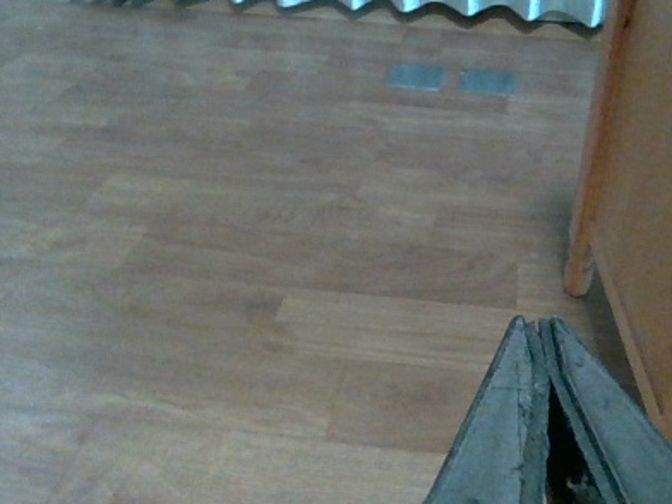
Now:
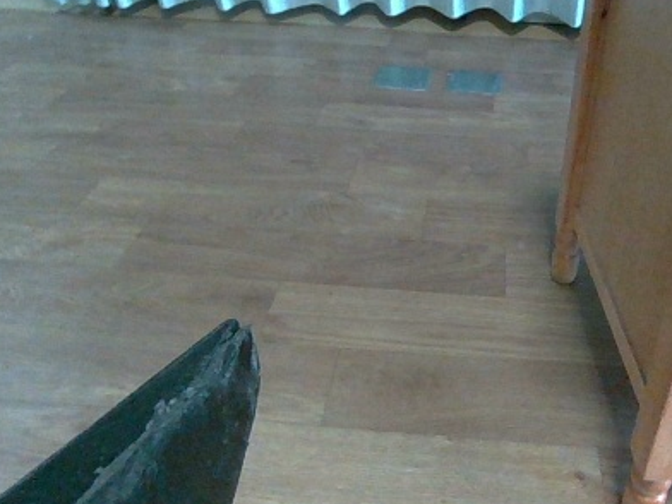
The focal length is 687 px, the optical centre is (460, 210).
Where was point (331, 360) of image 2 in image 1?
[337, 372]
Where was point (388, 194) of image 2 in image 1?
[398, 198]
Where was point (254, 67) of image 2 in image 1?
[265, 63]
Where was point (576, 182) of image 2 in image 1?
[592, 194]
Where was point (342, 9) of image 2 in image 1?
[355, 4]
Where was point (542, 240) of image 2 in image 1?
[554, 250]
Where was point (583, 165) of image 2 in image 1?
[600, 177]
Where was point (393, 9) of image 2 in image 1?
[407, 5]
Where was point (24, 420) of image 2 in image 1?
[25, 427]
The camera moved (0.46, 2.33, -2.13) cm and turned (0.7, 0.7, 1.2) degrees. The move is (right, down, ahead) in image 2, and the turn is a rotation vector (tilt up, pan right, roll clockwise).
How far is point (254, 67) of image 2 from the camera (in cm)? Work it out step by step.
Same point in image 1: (265, 63)
Lens distortion: small
With the camera's turn undone = (265, 63) rotated by (-0.7, -0.7, -1.2) degrees = (253, 75)
Parallax in y = 75 − 67 = 8 px, too small to triangulate
Depth by eye ≈ 166.7 cm
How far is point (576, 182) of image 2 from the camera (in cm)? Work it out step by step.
Same point in image 1: (592, 194)
Lens distortion: small
With the camera's turn undone = (592, 194) rotated by (-0.7, -0.7, -1.2) degrees = (583, 200)
Parallax in y = 200 − 182 = 18 px
Pixels from centre = 200 − 210 = -10 px
Depth = (focal length × move down − pixels from centre × move ahead) / parallax = (687 × 2.33 − (-10) × (-2.13)) / 18 = (1600.71 − 21.3) / 18 = 1579.41 / 18 = 87.7 cm
